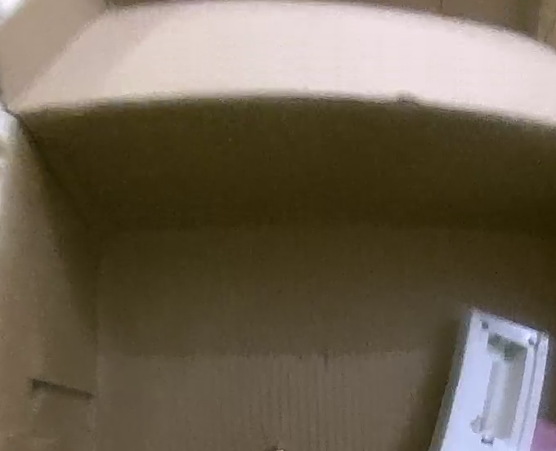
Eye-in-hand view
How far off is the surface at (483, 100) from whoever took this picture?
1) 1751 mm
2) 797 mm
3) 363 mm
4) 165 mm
4)
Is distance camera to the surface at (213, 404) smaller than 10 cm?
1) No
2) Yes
1)
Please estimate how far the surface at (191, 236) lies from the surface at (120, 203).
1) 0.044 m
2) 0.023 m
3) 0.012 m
1)
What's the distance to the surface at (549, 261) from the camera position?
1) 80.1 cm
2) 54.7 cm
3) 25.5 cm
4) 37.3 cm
3)
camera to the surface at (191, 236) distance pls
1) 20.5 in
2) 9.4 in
2)
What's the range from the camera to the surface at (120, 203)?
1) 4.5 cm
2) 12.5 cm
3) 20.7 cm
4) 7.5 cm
3)
